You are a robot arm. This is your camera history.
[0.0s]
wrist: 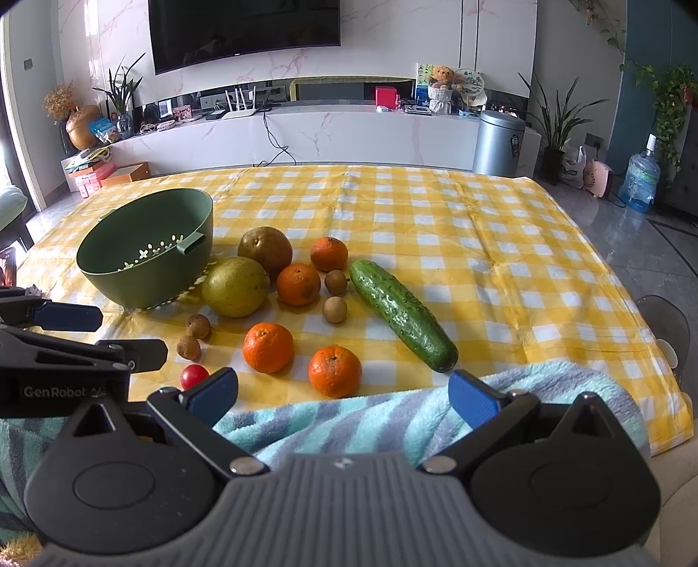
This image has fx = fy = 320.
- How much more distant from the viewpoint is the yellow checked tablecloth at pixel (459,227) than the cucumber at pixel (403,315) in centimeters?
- approx. 17.4 centimeters
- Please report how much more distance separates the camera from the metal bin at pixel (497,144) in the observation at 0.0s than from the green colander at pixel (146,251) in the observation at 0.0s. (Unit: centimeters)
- approx. 94.6 centimeters
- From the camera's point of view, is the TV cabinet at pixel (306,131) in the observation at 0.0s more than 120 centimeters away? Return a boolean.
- true
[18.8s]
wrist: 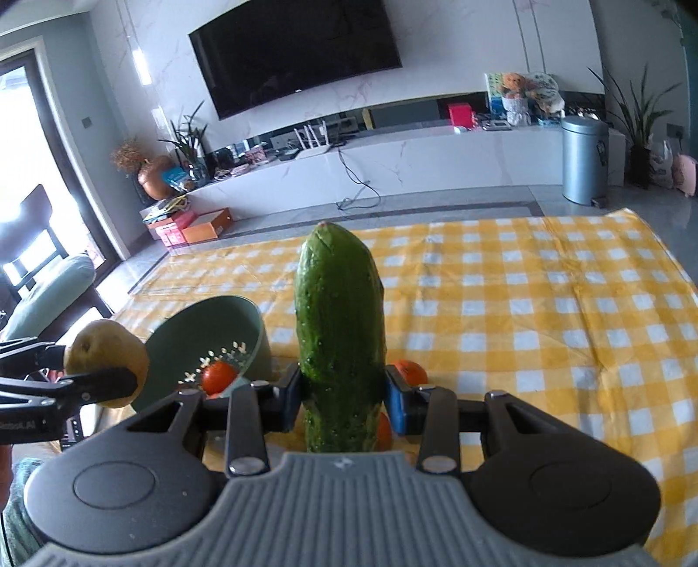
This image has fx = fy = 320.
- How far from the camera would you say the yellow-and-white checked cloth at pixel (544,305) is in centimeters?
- approx. 35.2 centimeters
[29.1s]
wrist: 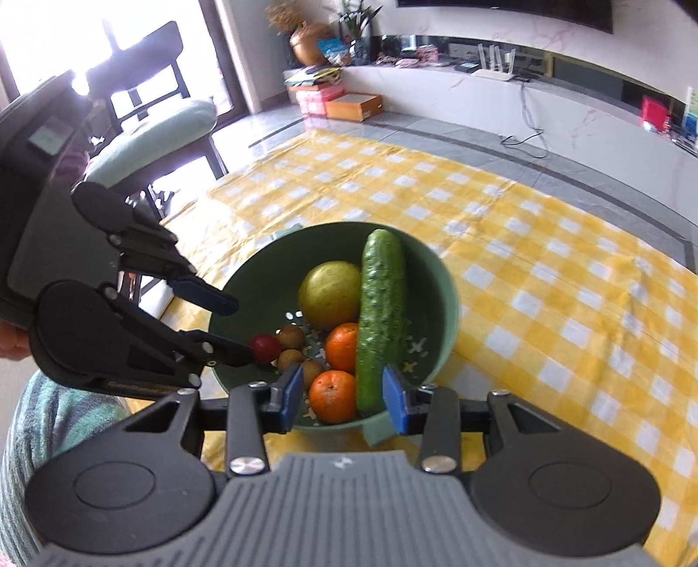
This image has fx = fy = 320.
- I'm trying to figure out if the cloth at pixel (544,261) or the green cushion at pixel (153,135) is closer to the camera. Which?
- the cloth
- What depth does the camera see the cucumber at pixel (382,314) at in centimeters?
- approx. 24.3 centimeters
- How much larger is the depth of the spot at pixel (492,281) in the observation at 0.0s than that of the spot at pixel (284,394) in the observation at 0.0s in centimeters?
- approx. 10.7 centimeters
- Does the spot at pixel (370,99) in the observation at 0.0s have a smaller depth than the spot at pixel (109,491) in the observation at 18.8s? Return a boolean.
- false
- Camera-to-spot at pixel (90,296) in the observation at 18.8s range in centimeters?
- approx. 84.5 centimeters
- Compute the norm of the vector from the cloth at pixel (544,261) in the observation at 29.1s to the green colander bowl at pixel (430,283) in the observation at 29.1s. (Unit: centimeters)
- approx. 18.0 centimeters
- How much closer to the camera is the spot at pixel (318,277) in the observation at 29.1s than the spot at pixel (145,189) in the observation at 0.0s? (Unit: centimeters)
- 35.0 centimeters
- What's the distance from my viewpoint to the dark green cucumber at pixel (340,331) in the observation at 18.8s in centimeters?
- approx. 11.5 centimeters
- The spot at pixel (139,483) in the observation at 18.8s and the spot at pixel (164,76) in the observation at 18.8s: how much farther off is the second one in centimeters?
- approx. 168.6 centimeters
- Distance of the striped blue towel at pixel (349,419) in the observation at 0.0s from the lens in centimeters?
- approx. 18.0 centimeters
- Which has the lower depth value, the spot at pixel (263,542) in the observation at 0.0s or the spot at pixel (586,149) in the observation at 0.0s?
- the spot at pixel (263,542) in the observation at 0.0s
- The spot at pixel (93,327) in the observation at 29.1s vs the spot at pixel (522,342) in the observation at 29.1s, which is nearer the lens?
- the spot at pixel (93,327) in the observation at 29.1s
